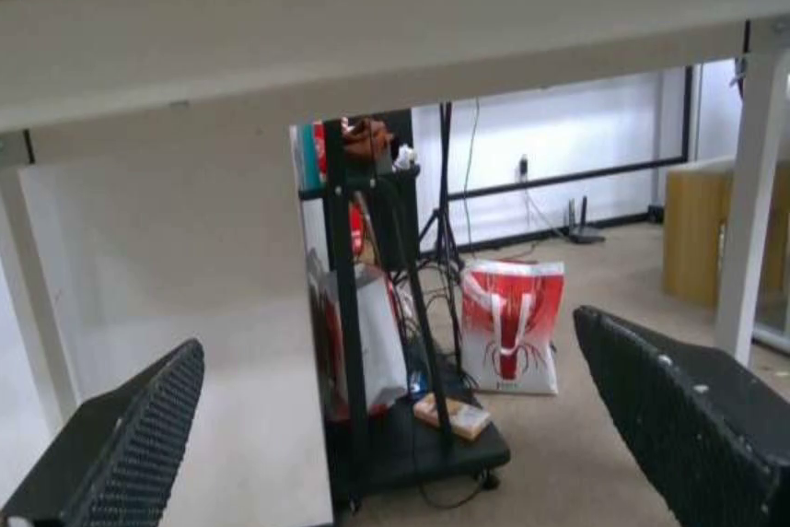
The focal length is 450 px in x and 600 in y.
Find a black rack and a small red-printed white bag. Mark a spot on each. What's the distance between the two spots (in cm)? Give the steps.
Black rack: pixel (389, 451), depth ≈ 109.8 cm
Small red-printed white bag: pixel (509, 297), depth ≈ 134.6 cm
Offset across the image ≈ 47.6 cm
Depth offset = 134.6 − 109.8 = 24.8 cm
Distance = √(offset across the image² + depth offset²) = √(47.6² + 24.8²) = 53.7 cm
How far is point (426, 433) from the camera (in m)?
1.139
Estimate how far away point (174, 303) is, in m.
0.836
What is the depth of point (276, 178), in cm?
81.3
